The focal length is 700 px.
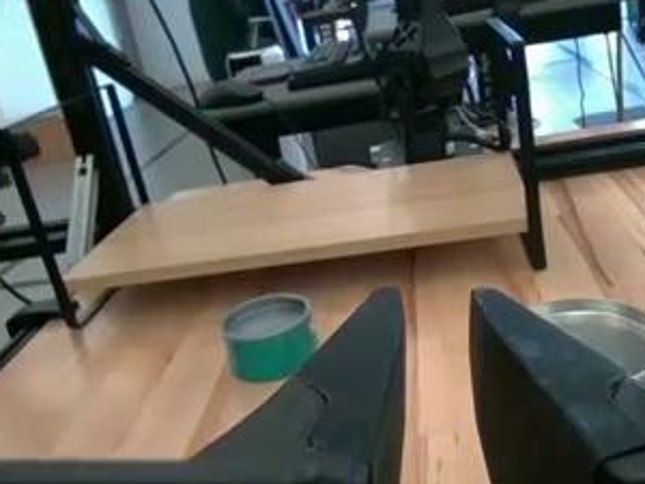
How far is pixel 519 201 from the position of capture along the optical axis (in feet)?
1.87

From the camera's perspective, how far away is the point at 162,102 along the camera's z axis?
2.461 feet

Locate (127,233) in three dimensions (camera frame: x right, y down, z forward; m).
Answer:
(-0.190, -0.010, 0.706)

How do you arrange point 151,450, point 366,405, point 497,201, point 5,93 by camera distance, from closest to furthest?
point 366,405, point 151,450, point 497,201, point 5,93

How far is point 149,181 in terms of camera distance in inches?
33.62

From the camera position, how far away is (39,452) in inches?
18.22

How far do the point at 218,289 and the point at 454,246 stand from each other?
216 mm

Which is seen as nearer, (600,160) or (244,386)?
(244,386)

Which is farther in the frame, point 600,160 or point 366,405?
point 600,160

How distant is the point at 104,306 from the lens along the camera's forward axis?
2.160 ft

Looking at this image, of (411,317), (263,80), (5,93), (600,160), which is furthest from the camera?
(5,93)

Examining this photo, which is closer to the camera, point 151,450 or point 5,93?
point 151,450

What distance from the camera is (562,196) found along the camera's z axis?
2.234 feet

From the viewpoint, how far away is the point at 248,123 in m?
1.16

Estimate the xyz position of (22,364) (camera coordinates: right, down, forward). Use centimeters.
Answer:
(-23.7, 9.6, 58.2)

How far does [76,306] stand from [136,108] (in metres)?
0.24

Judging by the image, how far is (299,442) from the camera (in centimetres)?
6.3

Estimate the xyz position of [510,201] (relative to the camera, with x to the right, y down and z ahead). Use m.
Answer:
(0.158, -0.034, 0.574)

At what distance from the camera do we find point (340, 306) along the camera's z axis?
0.56 m

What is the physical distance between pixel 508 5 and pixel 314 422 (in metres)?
1.16

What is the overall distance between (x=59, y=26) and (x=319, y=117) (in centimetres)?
51.9

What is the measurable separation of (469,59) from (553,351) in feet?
2.19

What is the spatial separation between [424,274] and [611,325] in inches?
11.94
